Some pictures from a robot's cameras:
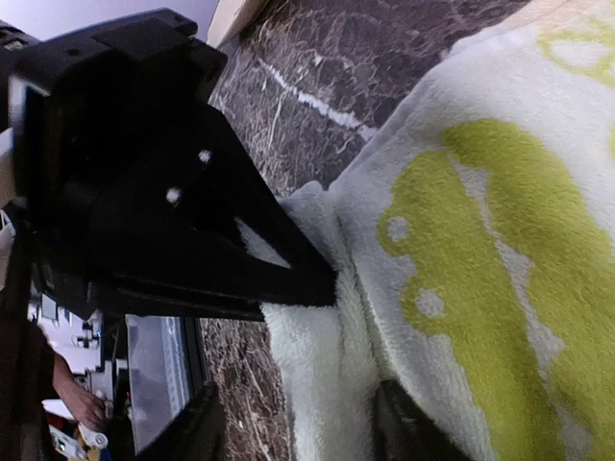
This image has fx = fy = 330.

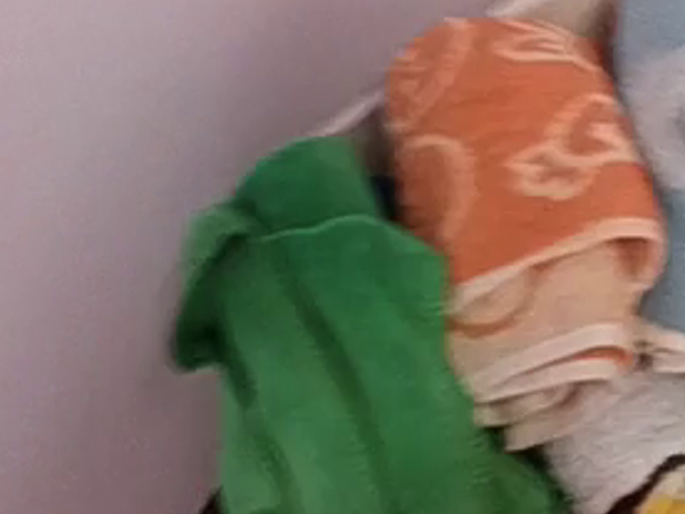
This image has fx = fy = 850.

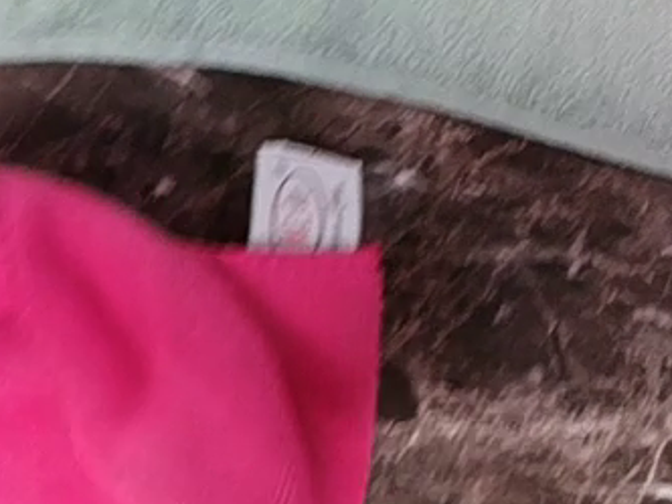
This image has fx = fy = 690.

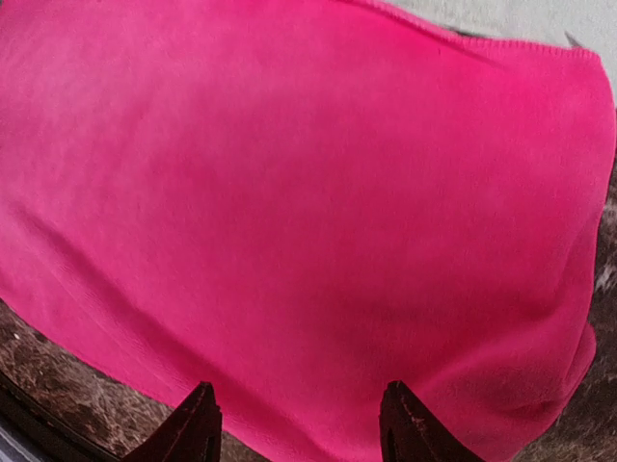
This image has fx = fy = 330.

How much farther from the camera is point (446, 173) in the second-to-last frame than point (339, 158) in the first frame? 3.1 cm
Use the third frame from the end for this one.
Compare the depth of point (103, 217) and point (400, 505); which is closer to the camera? point (400, 505)
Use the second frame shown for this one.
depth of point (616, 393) approximately 26.7 cm
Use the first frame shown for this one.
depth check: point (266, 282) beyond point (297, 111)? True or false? false
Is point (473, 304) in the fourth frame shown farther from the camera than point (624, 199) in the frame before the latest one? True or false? false
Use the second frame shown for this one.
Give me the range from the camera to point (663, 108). approximately 24.6 cm
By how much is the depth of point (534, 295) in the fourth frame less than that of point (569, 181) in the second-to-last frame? 4.5 cm
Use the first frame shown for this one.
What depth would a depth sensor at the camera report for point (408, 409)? approximately 7.3 cm
